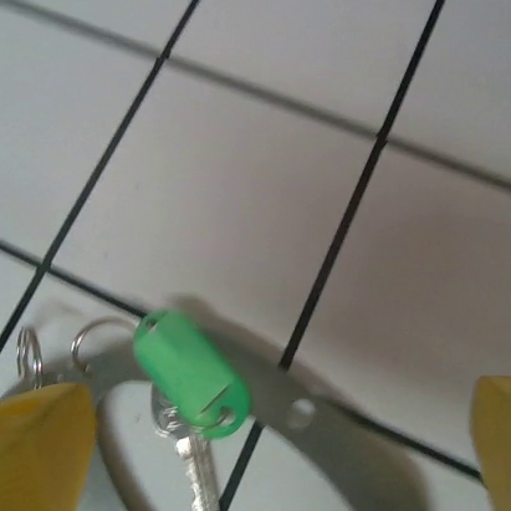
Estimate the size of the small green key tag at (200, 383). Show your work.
Physical size ≈ 5.0 cm
Edges: (145, 316), (236, 428)
Size in pixels = sqrt((236 - 145)^2 + (428 - 316)^2) = 144 px
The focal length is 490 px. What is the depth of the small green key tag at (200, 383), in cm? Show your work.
Depth = focal length * physical size / size in pixels = 490 * 5.0 / 144 = 17.0 cm
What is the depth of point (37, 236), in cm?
19.3
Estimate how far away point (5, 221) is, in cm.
19.6
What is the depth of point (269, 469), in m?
0.164
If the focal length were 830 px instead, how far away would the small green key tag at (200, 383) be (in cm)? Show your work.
Depth = focal length * physical size / size in pixels = 830 * 5.0 / 144 = 28.8 cm
